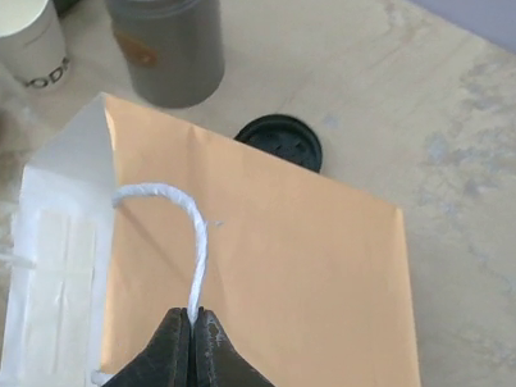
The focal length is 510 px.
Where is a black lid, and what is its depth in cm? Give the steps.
Pixel: (283, 136)
Endpoints: (251, 123), (322, 152)
Span in pixels = √((322 - 251)² + (152 - 123)²) = 77 px
Actual span ≈ 7.7 cm
Depth = focal length × actual span / span in pixels = 510 × 7.7 / 77 = 51.0 cm
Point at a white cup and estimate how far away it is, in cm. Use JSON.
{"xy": [4, 7], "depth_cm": 48.7}
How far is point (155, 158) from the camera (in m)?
0.214
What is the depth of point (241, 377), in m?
0.092
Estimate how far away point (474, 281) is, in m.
0.467
